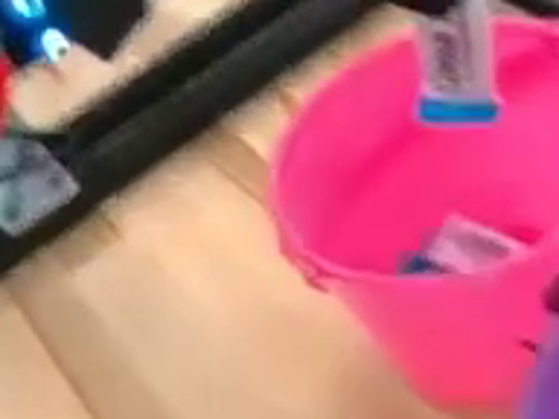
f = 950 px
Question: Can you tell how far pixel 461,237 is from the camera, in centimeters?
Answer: Its depth is about 45.7 centimeters.

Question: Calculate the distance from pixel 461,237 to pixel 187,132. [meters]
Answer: Around 0.228 meters.

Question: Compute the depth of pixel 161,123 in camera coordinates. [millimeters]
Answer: The camera is 622 millimeters from pixel 161,123.

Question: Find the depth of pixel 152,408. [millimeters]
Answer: Looks like 483 millimeters.

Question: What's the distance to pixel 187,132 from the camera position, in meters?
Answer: 0.624 meters, roughly.

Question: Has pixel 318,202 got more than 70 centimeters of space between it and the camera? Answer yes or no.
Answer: no

